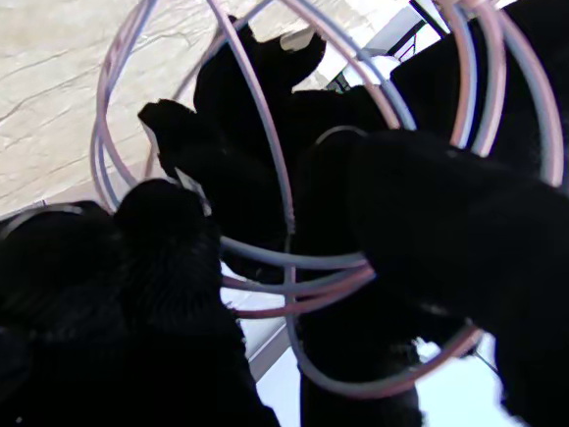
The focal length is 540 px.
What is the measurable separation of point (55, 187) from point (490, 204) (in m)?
0.51

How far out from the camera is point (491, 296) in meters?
0.07

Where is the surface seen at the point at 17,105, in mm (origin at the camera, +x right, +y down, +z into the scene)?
(-184, -74, 346)

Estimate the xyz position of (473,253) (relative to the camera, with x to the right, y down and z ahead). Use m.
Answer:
(0.024, 0.005, 0.073)

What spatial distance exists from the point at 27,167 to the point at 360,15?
0.55 metres

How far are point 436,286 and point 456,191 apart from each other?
0.52 inches

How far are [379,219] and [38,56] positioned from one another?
1.003ft

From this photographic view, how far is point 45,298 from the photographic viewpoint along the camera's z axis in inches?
2.99

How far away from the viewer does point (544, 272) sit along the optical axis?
0.215 feet

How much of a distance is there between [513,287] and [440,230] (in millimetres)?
12

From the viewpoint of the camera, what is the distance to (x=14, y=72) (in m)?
0.31

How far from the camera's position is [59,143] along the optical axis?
0.44 m

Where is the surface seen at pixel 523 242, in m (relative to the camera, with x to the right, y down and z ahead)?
(0.028, 0.003, 0.069)

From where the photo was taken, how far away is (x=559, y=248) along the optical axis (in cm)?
6.5

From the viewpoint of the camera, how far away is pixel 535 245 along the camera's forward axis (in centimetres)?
6.8

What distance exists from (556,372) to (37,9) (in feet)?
1.00

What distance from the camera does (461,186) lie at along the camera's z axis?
0.08 m

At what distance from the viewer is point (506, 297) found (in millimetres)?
69
